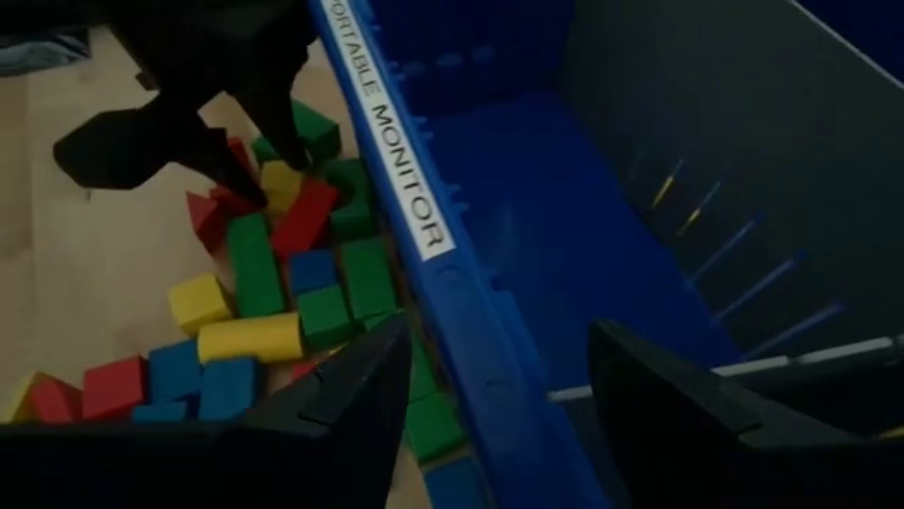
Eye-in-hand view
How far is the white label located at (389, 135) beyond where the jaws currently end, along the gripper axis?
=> 0.057 meters
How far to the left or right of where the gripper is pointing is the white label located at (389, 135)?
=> 0.032 meters left
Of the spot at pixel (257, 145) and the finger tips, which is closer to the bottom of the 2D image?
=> the finger tips
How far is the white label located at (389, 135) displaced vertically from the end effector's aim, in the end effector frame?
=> 0.040 meters up
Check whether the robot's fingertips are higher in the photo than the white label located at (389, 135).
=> no
